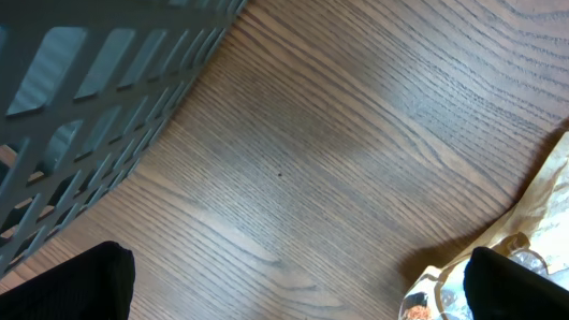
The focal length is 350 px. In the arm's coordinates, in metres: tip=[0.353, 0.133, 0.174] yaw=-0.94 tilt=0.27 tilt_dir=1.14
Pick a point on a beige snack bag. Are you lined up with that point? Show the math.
Beige snack bag: at (565, 233)
Spot straight below the gripper: (325, 132)
Offset right in the image ~ 0.164 m
Offset up in the image ~ -0.057 m
Image right, in the arm's axes = (cos(yaw), sin(yaw)) = (cos(-0.94), sin(-0.94)) = (0.590, -0.808)
Image up, in the arm's axes = (-sin(yaw), cos(yaw)) = (0.808, 0.590)
Move = offset right * image right + offset up * image up = 0.164 * (0.590, -0.808) + (-0.057) * (0.808, 0.590) = (0.051, -0.166) m
New position = tip + move = (0.353, 0.133) + (0.051, -0.166) = (0.404, -0.033) m
Length of the move = sqrt(0.051**2 + (-0.166)**2) = 0.174 m
Lined up (within 0.02 m)? 0.174 >= 0.02, so no
